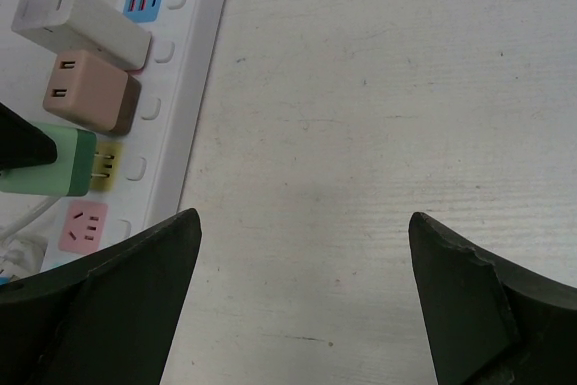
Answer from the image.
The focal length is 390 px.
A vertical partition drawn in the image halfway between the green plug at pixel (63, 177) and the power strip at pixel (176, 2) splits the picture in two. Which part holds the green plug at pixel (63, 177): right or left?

left

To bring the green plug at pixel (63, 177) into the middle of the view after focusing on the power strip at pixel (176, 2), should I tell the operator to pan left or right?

left

